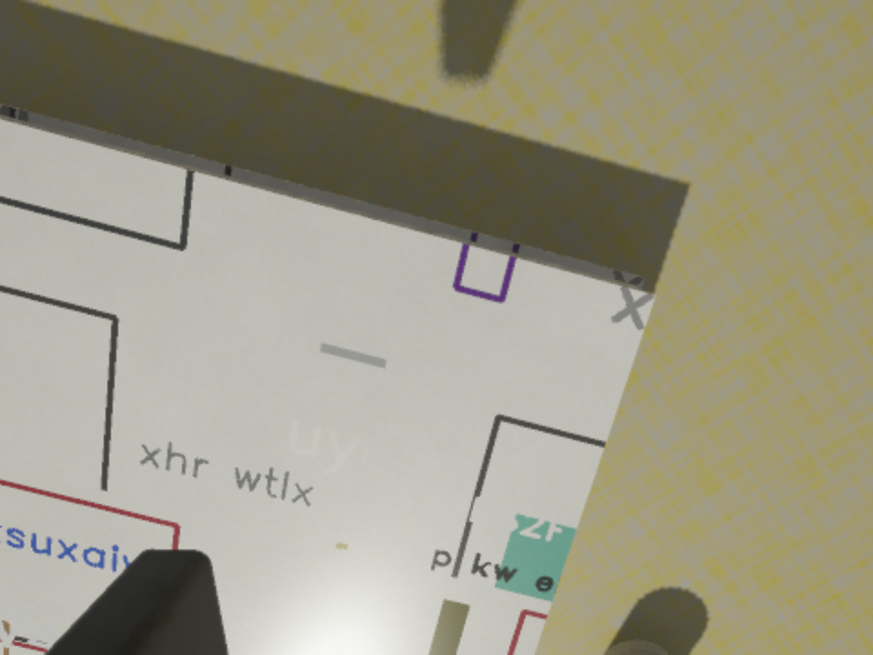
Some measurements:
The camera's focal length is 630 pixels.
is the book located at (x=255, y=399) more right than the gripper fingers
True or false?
False
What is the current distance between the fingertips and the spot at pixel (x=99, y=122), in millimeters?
Approximately 134 mm
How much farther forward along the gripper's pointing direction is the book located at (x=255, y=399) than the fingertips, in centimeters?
Approximately 4.9 cm
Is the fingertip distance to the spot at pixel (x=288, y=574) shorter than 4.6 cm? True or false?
False
